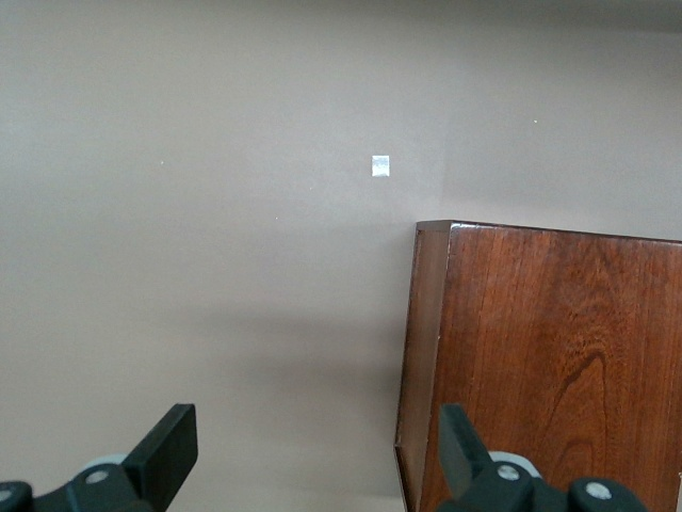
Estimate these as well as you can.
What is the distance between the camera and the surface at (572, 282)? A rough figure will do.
39 cm.
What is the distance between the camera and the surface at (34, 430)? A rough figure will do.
63 cm.
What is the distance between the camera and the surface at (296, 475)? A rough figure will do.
63 cm.
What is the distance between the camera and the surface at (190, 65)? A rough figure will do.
58 cm.
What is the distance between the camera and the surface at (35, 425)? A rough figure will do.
63 cm.
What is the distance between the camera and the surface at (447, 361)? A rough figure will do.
40 cm.
